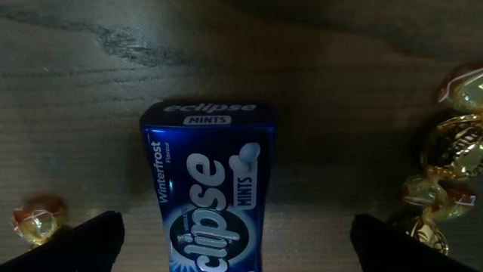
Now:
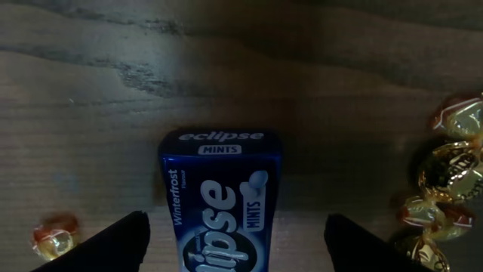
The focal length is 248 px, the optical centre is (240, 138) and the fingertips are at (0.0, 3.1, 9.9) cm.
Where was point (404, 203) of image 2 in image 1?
[404, 182]
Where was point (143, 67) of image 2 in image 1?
[124, 31]
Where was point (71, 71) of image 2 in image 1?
[43, 35]
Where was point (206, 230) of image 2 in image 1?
[194, 208]
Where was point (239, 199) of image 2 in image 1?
[229, 174]
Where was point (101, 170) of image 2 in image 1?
[82, 147]
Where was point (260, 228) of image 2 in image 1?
[252, 206]
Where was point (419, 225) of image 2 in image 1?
[419, 204]
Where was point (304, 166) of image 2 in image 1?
[300, 143]
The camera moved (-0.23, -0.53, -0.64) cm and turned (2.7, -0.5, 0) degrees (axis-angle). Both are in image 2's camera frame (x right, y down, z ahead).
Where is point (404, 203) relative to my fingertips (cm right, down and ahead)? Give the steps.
In image 1: (404, 182)
Lens distortion: small
Without the rotation = (404, 182) rotated by (-2.7, 0.5, 0) degrees = (409, 194)
Shift in y = 194 - 203 = -9 px, too small to triangulate
Estimated depth ≈ 10.1 cm
Right of the camera = (x - centre x) * depth / focal length = (404 - 240) * 10.1 / 248 = 6.7 cm
Down from the camera = (y - centre y) * depth / focal length = (203 - 138) * 10.1 / 248 = 2.6 cm
From the fingertips = (right, down, depth) - fingertips = (6.7, 2.6, 10.1) - (0.0, 3.1, 9.9) = (6.7, -0.5, 0.2) cm
Would closing now pinch that exact spot? no
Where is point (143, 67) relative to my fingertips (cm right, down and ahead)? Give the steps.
In image 1: (124, 31)
Lens distortion: small
Without the rotation = (124, 31) rotated by (-2.7, 0.5, 0) degrees = (129, 45)
Shift in y = 45 - 67 = -22 px
Pixels from centre = 45 - 138 = -93 px
Depth = (focal length * move down - pixels from centre * move ahead) / shift = (248 * (-0.53) - (-93) * (-0.64)) / (-22) = (-131.44 - 59.52) / (-22) = -190.96 / (-22) = 8.7 cm
Right of the camera = (x - centre x) * depth / focal length = (143 - 240) * 8.7 / 248 = -3.4 cm
Down from the camera = (y - centre y) * depth / focal length = (67 - 138) * 8.7 / 248 = -2.5 cm
From the fingertips = (right, down, depth) - fingertips = (-3.4, -2.5, 8.7) - (0.0, 3.1, 9.9) = (-3.4, -5.6, -1.2) cm
Would closing now pinch that exact spot? no
